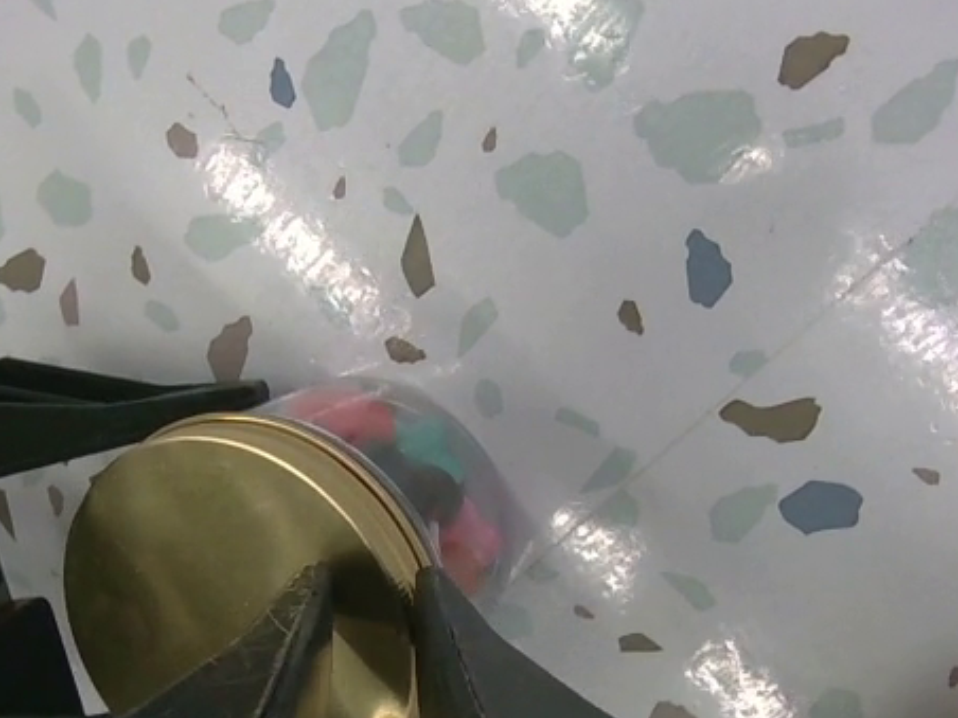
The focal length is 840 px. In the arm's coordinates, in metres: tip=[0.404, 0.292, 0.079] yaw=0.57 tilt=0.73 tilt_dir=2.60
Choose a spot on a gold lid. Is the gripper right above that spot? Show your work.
Gold lid: at (204, 517)
Spot straight below the gripper: (371, 583)
Offset right in the image ≈ -0.035 m
Offset up in the image ≈ 0.009 m
Image right, in the arm's axes = (cos(yaw), sin(yaw)) = (cos(0.57), sin(0.57)) = (0.842, 0.540)
Image up, in the arm's axes = (-sin(yaw), cos(yaw)) = (-0.540, 0.842)
Move = offset right · image right + offset up · image up = -0.035 · (0.842, 0.540) + 0.009 · (-0.540, 0.842) = (-0.034, -0.011) m
Target = tip + move = (0.404, 0.292) + (-0.034, -0.011) = (0.370, 0.281) m
Distance to move = √((-0.034)² + (-0.011)²) = 0.036 m
Lined up (within 0.02 m)? 0.036 ≥ 0.02, so no
